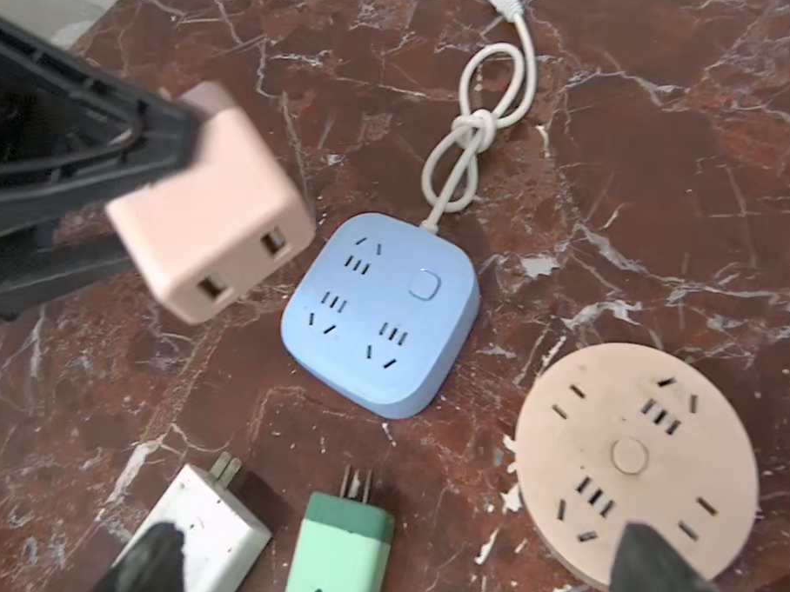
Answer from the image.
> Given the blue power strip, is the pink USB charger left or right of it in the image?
Left.
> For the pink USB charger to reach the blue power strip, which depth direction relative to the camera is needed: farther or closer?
Farther.
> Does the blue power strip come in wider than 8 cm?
Yes.
